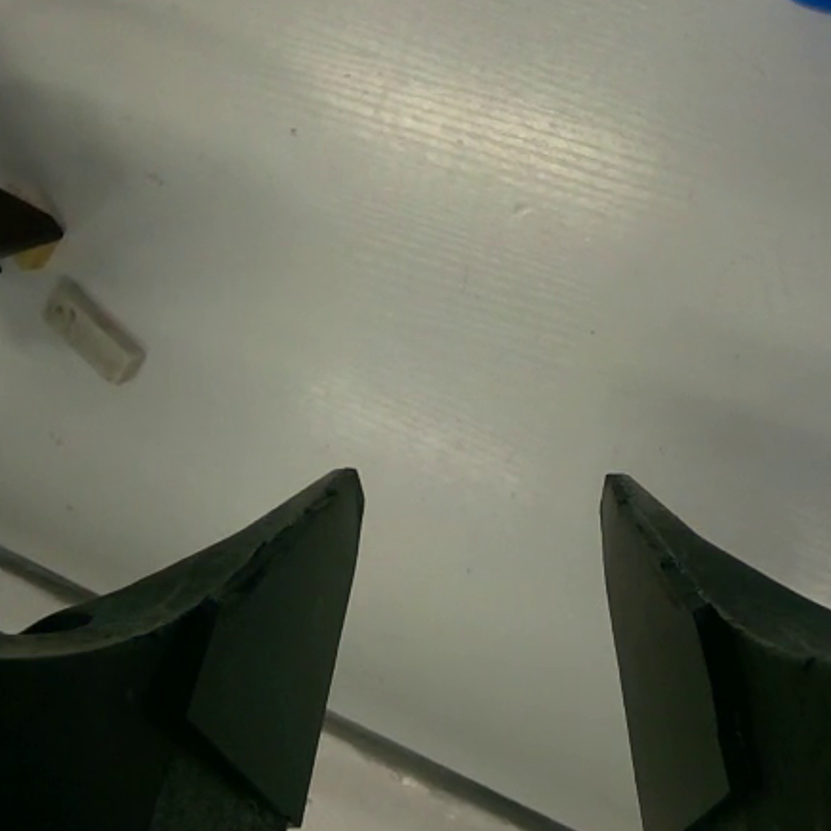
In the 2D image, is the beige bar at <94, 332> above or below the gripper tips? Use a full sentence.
In the 2D image, the beige bar at <94, 332> is above the gripper tips.
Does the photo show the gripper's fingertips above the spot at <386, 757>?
Yes.
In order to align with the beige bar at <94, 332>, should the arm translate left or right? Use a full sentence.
The lateral correction needed for the beige bar at <94, 332> is to the left.
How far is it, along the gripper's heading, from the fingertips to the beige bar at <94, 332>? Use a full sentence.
Along where the gripper points, the separation between its tips and the beige bar at <94, 332> is 17.9 cm.
